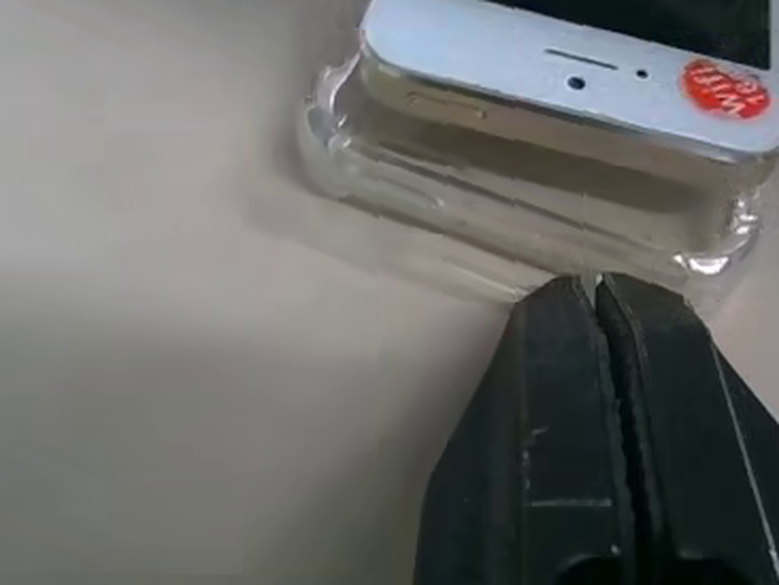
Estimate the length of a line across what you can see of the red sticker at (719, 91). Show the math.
Actual size ≈ 1.2 cm
Opposite edges: (681, 75), (765, 111)
Size in pixels = √((765 - 681)² + (111 - 75)²) = 91 px
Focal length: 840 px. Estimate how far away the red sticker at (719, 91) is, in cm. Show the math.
Distance from the camera = focal length × actual size / size in pixels = 840 × 1.2 / 91 = 11.1 cm
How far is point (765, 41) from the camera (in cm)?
11.4
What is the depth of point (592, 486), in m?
0.062
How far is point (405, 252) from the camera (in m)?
0.107
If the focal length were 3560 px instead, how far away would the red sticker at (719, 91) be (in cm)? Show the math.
Distance from the camera = focal length × actual size / size in pixels = 3560 × 1.2 / 91 = 46.9 cm
